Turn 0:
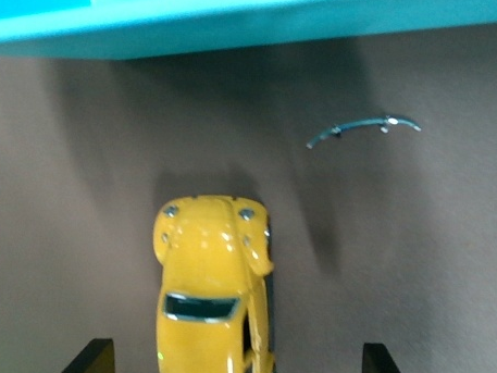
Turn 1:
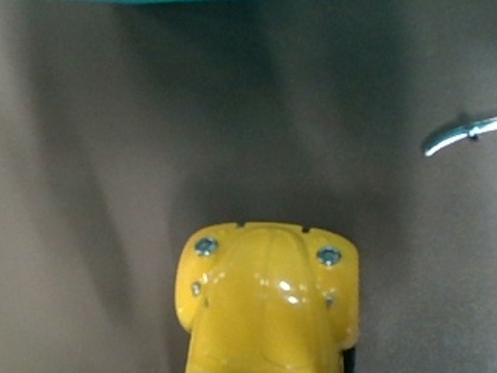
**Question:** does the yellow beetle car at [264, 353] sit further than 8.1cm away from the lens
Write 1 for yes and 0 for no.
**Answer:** 1

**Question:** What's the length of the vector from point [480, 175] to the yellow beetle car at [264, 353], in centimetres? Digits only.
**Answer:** 7.2

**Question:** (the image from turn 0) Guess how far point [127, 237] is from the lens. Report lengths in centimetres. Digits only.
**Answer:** 19.8

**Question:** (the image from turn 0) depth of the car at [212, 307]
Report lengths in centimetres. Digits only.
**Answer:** 16.3

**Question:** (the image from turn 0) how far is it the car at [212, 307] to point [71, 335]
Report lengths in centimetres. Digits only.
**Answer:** 9.7

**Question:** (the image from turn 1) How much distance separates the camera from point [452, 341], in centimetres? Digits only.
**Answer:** 16.2

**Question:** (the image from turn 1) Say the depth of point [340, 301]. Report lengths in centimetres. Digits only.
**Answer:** 14.9

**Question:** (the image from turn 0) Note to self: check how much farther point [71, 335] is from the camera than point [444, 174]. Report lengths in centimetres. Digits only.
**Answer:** 5.3

